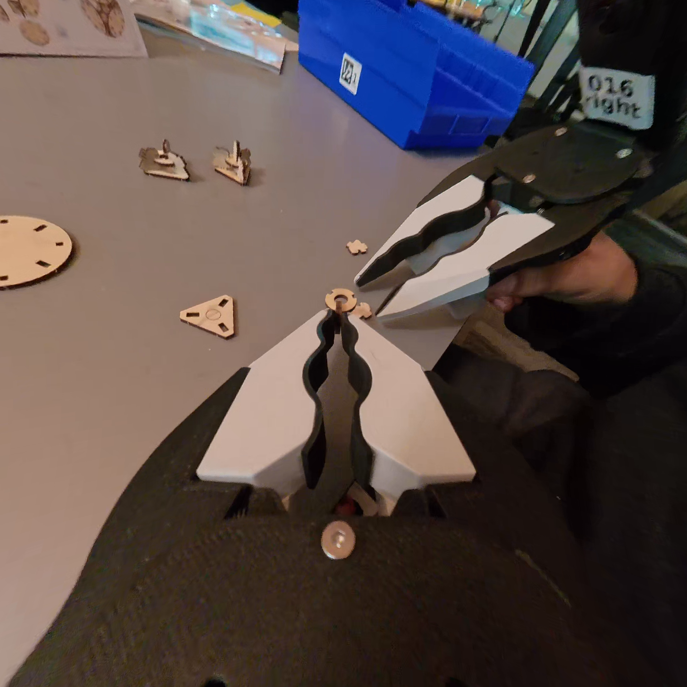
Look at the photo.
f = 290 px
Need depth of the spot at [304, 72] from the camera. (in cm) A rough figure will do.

approx. 44 cm

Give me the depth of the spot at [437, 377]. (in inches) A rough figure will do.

approx. 4 in

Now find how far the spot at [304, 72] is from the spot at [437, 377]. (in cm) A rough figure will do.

approx. 56 cm

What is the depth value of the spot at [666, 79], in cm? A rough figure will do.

approx. 12 cm

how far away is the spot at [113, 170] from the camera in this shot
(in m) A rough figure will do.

approx. 0.20 m

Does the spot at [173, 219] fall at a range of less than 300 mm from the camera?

yes

